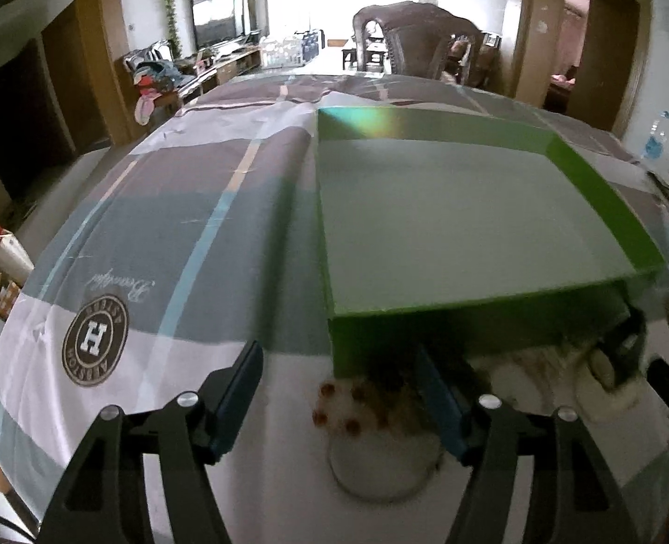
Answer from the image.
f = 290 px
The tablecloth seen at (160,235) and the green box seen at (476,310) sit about 252 millimetres from each other.
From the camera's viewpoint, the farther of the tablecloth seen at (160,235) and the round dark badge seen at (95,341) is the tablecloth.
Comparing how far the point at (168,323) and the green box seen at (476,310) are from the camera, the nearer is the green box seen at (476,310).
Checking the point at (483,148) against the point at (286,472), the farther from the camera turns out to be the point at (483,148).
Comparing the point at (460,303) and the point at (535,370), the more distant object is the point at (535,370).
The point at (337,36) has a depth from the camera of 3850 millimetres.
